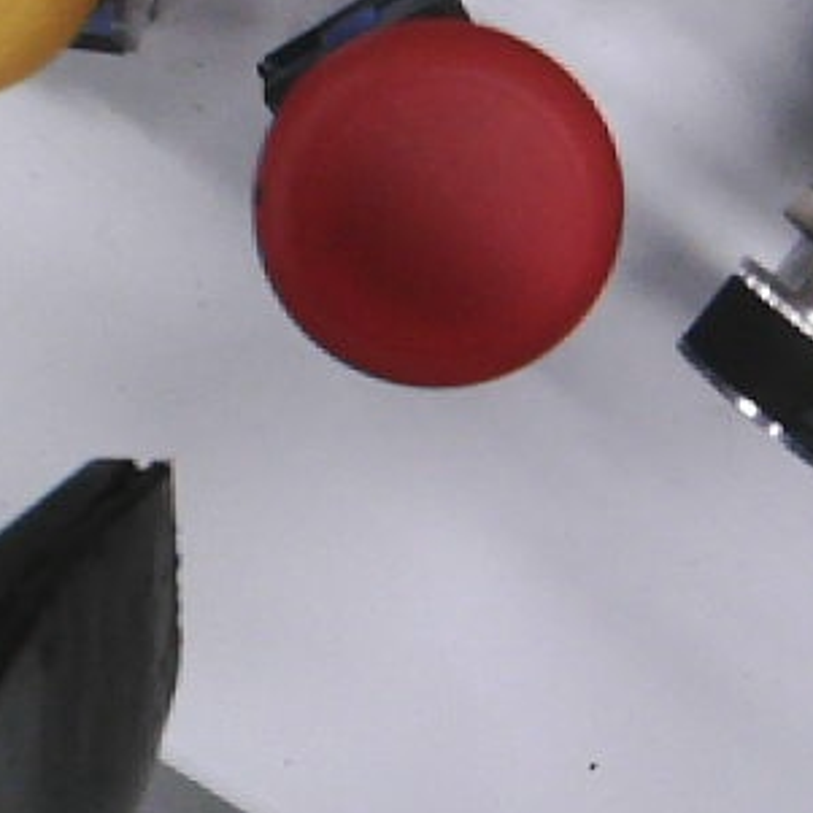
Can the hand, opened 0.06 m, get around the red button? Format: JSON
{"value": true}
